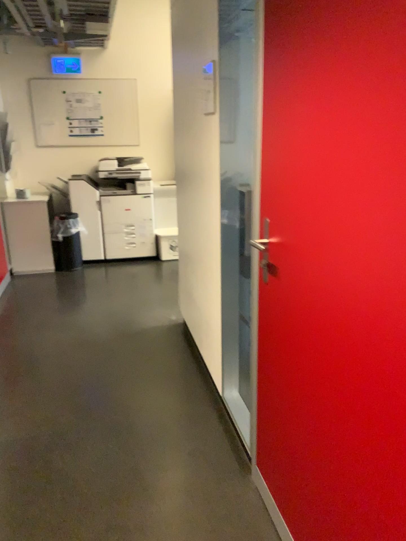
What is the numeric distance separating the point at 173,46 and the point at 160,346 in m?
1.92

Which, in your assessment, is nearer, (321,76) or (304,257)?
(321,76)

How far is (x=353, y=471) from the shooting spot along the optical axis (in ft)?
3.53

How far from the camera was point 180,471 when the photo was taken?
77.6 inches

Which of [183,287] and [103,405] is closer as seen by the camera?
[103,405]

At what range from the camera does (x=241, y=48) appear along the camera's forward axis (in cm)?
189

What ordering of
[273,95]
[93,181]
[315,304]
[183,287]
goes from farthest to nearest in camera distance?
[93,181]
[183,287]
[273,95]
[315,304]

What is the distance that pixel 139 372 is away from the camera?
2783 millimetres

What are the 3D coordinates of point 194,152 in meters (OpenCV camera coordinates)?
(-0.05, -0.68, 2.73)

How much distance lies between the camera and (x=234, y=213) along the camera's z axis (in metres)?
2.12

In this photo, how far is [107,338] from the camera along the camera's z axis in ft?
10.7

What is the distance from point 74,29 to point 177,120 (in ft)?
6.33

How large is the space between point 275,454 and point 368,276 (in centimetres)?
95

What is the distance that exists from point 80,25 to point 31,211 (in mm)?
1820

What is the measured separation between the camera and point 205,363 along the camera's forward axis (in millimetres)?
2707

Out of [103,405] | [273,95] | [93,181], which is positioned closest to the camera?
[273,95]

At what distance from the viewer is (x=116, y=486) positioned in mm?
1890

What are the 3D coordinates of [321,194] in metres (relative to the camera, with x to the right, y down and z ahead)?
(0.30, -0.17, 1.13)

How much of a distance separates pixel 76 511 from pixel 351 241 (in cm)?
151

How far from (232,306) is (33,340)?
1.70 metres

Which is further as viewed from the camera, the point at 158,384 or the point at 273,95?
the point at 158,384

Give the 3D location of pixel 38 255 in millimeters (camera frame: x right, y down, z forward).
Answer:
(-1725, -93, 4754)

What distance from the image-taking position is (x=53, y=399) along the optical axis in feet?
8.21
